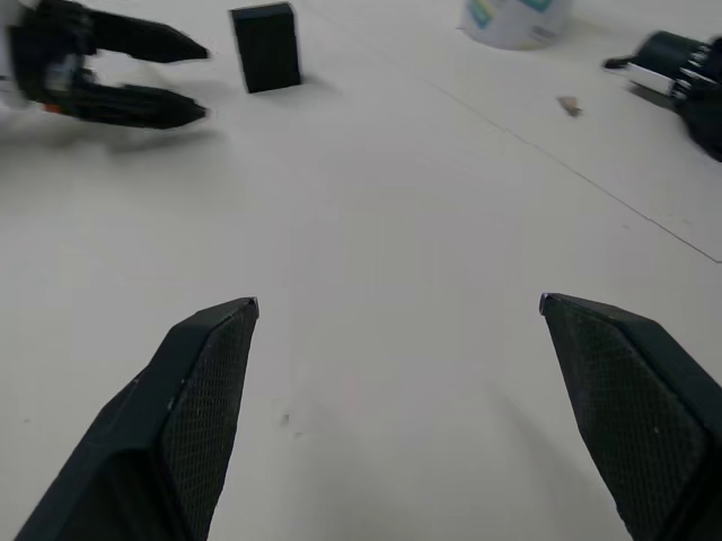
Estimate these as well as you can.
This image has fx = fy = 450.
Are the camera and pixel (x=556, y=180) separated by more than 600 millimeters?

no

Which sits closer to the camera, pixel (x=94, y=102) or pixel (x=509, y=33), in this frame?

pixel (x=94, y=102)

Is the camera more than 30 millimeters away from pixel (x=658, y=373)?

yes

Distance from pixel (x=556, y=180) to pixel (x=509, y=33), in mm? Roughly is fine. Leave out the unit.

171

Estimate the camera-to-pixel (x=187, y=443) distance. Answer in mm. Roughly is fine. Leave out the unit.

64

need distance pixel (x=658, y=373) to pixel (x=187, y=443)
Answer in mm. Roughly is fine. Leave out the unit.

69

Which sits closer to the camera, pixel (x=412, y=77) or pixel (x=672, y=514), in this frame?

pixel (x=672, y=514)

